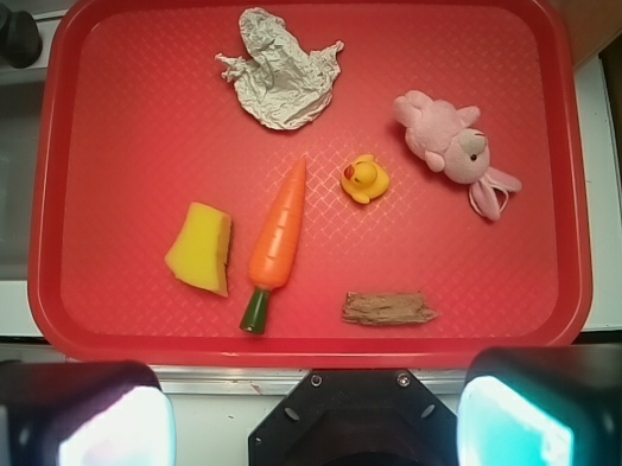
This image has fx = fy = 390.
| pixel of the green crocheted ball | Not in the image |
